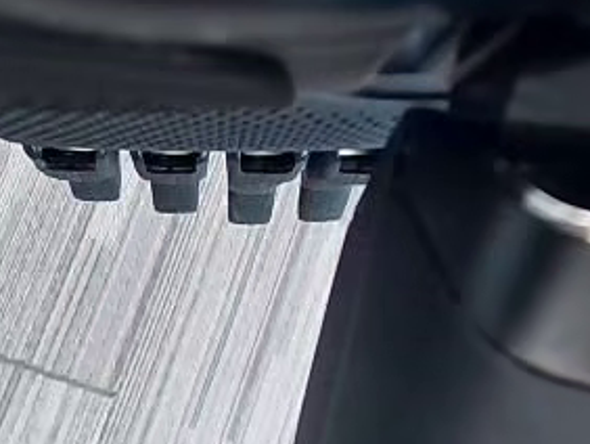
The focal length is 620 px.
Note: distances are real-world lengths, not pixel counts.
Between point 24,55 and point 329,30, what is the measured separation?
26 millimetres

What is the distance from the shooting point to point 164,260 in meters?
0.767

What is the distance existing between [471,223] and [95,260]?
698 millimetres

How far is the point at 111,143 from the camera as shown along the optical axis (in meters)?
0.090

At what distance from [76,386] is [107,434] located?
7.7 centimetres

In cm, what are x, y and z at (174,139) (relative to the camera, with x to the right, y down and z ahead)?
(-1.7, -1.2, 8.8)

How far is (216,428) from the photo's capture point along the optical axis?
2.721ft

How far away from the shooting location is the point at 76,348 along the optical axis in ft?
2.259

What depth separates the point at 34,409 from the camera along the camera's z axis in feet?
2.154

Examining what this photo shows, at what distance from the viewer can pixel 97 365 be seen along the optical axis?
706 millimetres

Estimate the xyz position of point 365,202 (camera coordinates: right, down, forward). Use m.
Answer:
(0.007, -0.002, 0.061)

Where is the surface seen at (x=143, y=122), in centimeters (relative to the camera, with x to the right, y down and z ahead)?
(-2.0, -1.3, 8.0)

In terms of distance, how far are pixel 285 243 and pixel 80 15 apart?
2.811 feet

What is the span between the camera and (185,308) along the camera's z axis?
79.0cm

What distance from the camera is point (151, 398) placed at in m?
0.760

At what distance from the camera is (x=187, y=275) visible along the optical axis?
0.791 m

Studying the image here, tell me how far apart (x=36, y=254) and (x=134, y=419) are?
244 millimetres

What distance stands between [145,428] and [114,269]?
20.9 cm
